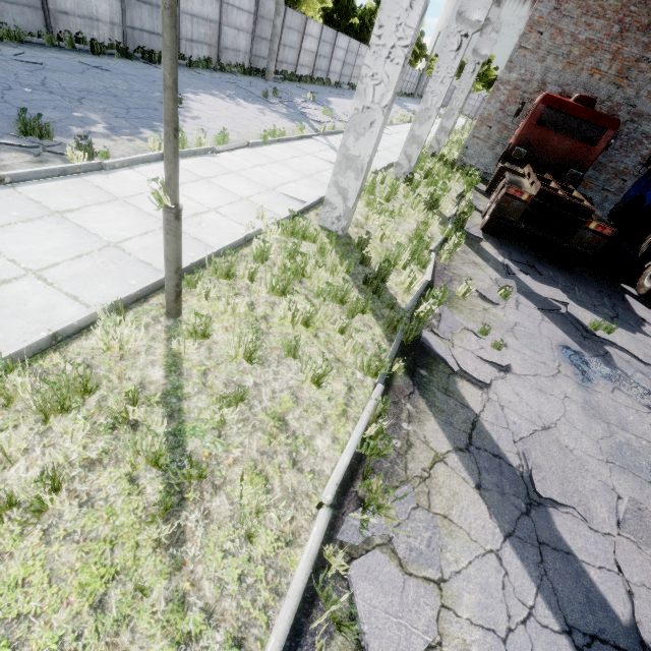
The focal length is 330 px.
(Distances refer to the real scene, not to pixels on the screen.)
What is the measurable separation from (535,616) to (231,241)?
17.5 feet

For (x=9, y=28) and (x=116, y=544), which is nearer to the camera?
(x=116, y=544)

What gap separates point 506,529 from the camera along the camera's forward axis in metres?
3.00

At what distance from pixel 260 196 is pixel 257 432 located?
5507mm

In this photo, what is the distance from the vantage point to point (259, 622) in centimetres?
207

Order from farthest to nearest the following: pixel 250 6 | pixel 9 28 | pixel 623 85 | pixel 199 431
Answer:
pixel 250 6 → pixel 623 85 → pixel 9 28 → pixel 199 431

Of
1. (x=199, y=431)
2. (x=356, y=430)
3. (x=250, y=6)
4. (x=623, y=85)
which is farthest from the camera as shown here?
(x=250, y=6)

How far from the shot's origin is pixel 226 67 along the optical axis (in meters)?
18.7

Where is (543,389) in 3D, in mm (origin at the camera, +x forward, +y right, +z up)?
(4773, 3200, -932)

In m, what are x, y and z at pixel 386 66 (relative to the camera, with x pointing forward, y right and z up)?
(5.00, 0.93, 3.97)

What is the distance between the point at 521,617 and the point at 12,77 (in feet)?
44.4

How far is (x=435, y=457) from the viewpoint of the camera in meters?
3.37

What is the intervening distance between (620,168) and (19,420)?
2113 centimetres

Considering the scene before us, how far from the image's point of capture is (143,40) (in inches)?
568

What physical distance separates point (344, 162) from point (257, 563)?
5.99 metres

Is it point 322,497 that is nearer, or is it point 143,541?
point 143,541

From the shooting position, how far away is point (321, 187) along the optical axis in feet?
28.0

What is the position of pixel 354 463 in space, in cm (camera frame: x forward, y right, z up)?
(306, 27, -129)

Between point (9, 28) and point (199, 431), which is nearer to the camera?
point (199, 431)

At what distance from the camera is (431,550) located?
105 inches

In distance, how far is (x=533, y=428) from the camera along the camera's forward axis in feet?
13.4

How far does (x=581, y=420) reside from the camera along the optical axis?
448 centimetres

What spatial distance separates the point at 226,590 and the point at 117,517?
898 millimetres
